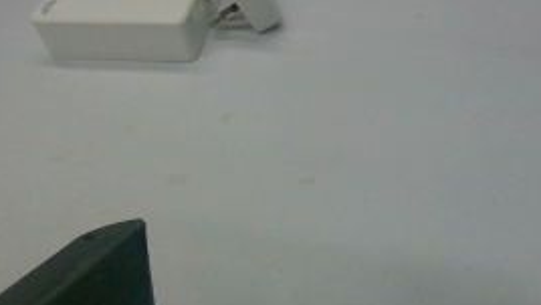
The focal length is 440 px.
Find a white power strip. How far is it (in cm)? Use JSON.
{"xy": [122, 11], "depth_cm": 23.6}
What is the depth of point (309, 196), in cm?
19.0
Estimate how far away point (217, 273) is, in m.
0.170
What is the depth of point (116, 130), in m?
0.218
